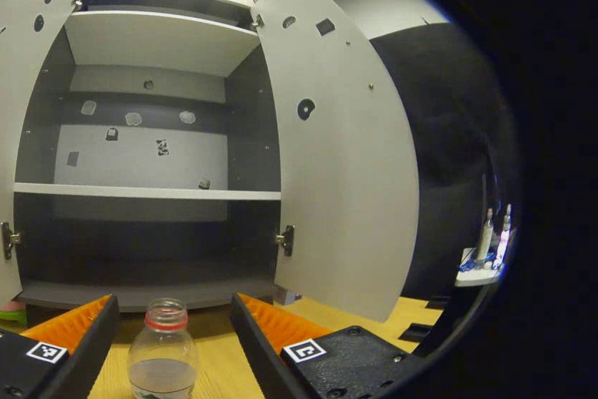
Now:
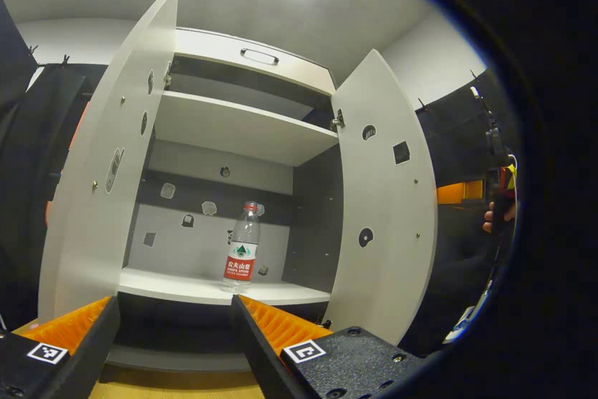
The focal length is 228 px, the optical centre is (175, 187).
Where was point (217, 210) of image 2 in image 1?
[142, 120]
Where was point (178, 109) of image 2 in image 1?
[89, 27]
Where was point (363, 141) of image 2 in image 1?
[283, 30]
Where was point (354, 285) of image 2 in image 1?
[306, 163]
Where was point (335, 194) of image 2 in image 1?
[264, 85]
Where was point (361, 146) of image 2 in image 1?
[282, 34]
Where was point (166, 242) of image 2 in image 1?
[91, 159]
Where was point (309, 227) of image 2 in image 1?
[245, 129]
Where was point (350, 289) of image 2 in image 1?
[304, 170]
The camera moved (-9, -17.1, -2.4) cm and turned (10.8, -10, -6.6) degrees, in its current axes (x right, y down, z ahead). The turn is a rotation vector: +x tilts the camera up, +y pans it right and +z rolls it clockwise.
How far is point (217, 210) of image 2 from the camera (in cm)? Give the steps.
Match in image 1: (142, 120)
Lens distortion: too large to triangulate
Depth by eye: about 67.5 cm
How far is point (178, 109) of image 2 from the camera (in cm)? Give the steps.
Match in image 1: (89, 27)
Lens distortion: too large to triangulate
Depth by eye: about 53.1 cm
